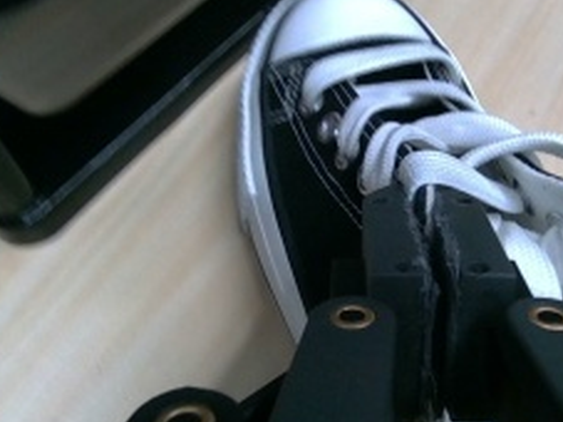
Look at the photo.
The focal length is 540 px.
### Depth of the point at (477, 43) from the viewer? (in centimeters)
24.6cm.

### quick check: the point at (145, 147) or the point at (33, 408) closer to cam?
The point at (33, 408).

### Depth to the point at (23, 264), please. (in centimeters)
20.0cm.

### Please tell me the depth of the point at (484, 331) as seen from the camera. (in centimeters)
7.6cm.

### Give me the depth of the point at (472, 251). (in centimeters)
8.1cm.

### From the camera, how far is the point at (152, 316)? (in centimeters)
18.8cm.

### Tell me the distance between the point at (33, 408) and the point at (484, 331). (in centimeters)
15.0cm.

